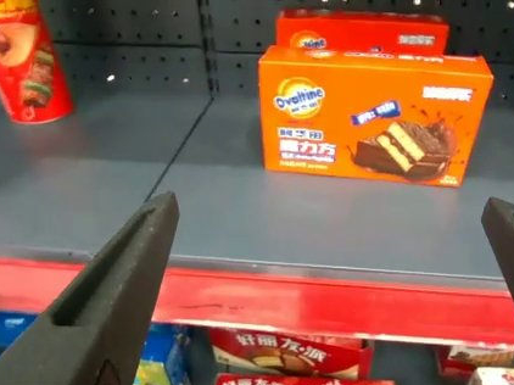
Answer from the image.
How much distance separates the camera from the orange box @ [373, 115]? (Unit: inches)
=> 12.6 inches
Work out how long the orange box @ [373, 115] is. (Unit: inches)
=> 6.9 inches
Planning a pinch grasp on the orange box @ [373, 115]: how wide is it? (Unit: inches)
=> 4.0 inches
